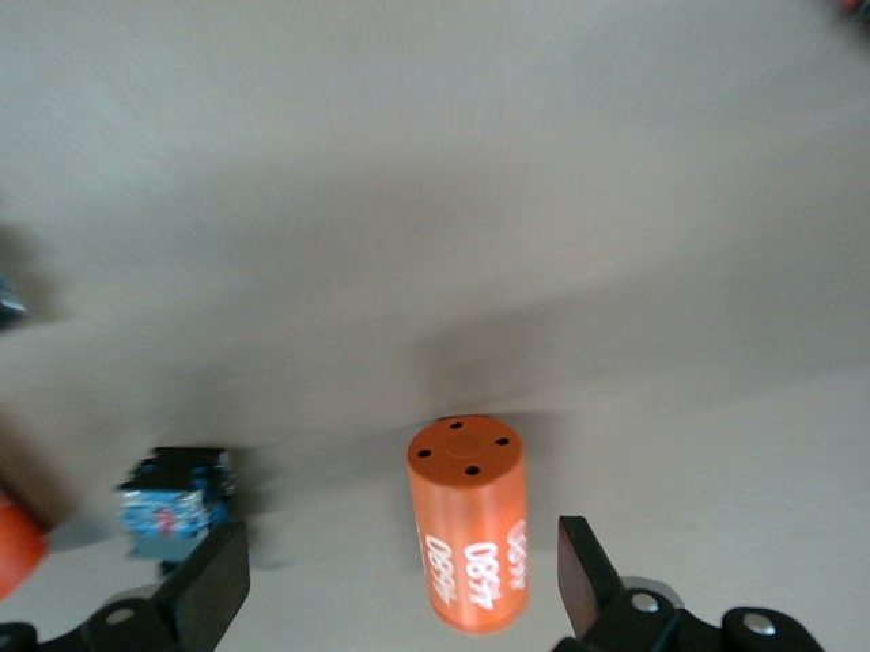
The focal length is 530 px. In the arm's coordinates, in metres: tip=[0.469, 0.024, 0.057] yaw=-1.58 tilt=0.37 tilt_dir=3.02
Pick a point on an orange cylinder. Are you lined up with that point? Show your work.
Orange cylinder: pixel (466, 461)
Spot straight below the gripper: (418, 426)
Offset right in the picture ≈ 0.019 m
Offset up in the picture ≈ -0.004 m
Picture right, in the arm's axes = (cos(yaw), sin(yaw)) = (cos(-1.58), sin(-1.58)) = (-0.009, -1.000)
Picture up, in the arm's axes = (-sin(yaw), cos(yaw)) = (1.000, -0.009)
Move = offset right · picture right + offset up · picture up = 0.019 · (-0.009, -1.000) + (-0.004) · (1.000, -0.009) = (-0.004, -0.019) m
Goal = tip + move = (0.469, 0.024) + (-0.004, -0.019) = (0.465, 0.005) m
Distance to move = √((-0.004)² + (-0.019)²) = 0.019 m
Lined up (within 0.02 m)? 0.019 < 0.02, so yes
